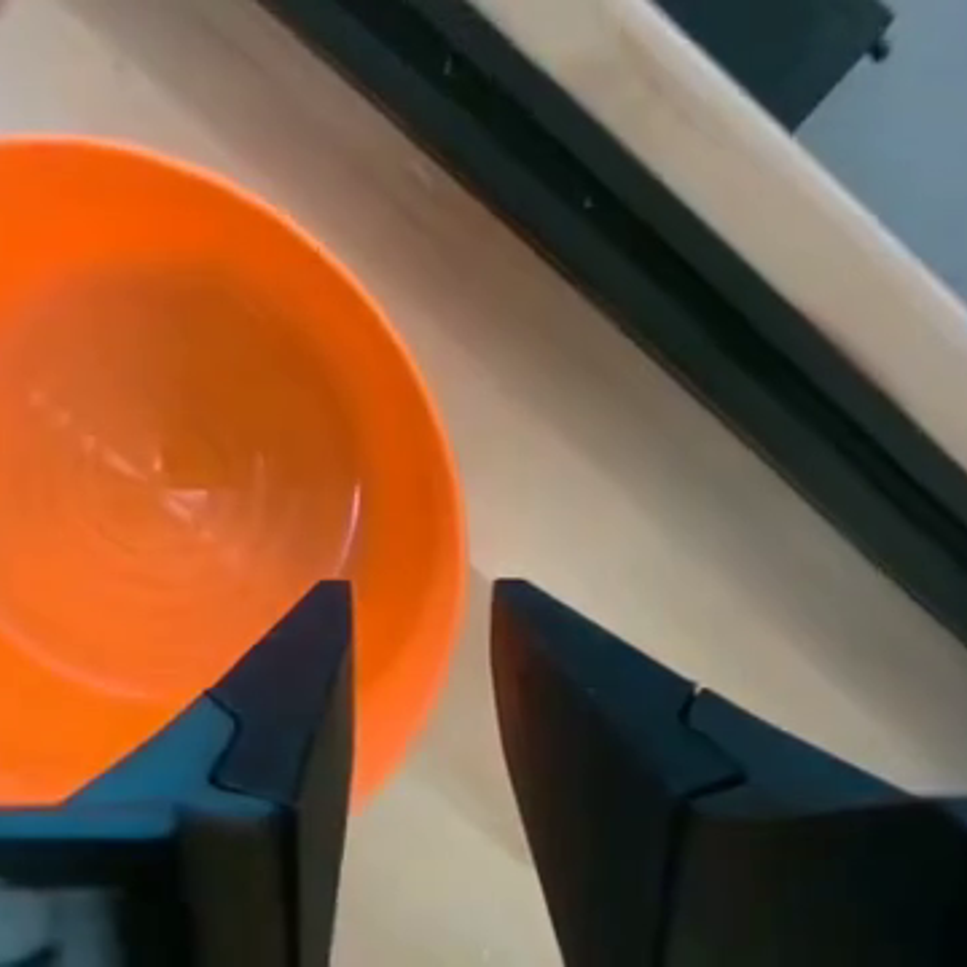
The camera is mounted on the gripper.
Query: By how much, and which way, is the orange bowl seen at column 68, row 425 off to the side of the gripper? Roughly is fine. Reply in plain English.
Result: The horizontal offset in the image from the tool tip to the orange bowl seen at column 68, row 425 is 68 mm left.
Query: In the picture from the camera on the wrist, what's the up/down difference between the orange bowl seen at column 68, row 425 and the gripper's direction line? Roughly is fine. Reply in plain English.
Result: According to the wrist camera, the orange bowl seen at column 68, row 425 sits relative to the claw's center line at 5 mm up.
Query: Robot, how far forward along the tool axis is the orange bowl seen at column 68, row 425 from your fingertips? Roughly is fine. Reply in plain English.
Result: Only counting the approach direction, the orange bowl seen at column 68, row 425 is forward of the fingertip plane by 71 mm.
